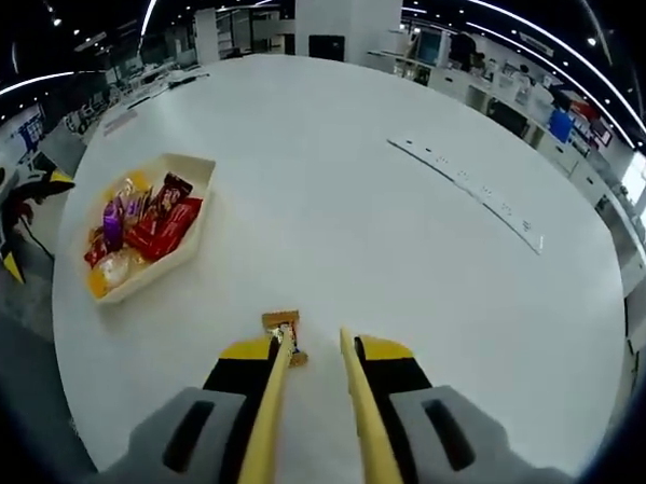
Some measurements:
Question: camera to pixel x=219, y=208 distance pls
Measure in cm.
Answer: Roughly 23.0 centimetres

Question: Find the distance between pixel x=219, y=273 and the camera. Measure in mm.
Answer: Roughly 184 millimetres

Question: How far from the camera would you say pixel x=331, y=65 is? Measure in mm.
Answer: Roughly 804 millimetres

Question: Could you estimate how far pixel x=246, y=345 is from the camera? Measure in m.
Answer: Roughly 0.088 metres

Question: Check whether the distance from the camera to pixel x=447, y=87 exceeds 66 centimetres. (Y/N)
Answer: Y

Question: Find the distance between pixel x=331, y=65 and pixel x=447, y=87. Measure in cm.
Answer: Roughly 142.3 centimetres

